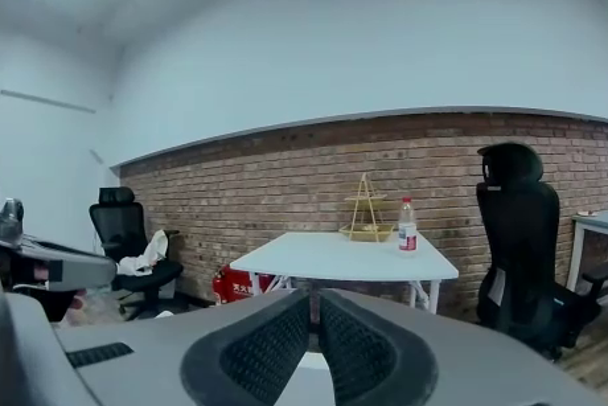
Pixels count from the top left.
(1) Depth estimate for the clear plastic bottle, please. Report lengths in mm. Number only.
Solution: 657
